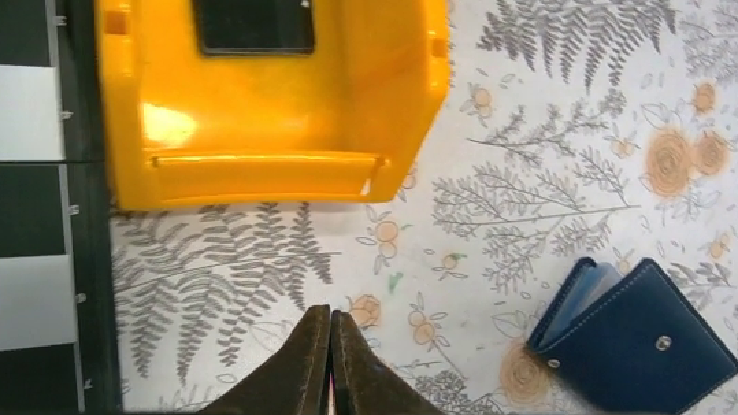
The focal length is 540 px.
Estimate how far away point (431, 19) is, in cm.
19.7
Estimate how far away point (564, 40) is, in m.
0.32
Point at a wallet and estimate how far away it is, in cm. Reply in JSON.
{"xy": [625, 340], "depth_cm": 30.8}
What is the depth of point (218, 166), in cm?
20.7
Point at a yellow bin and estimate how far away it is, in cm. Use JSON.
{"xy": [329, 122], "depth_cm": 26.4}
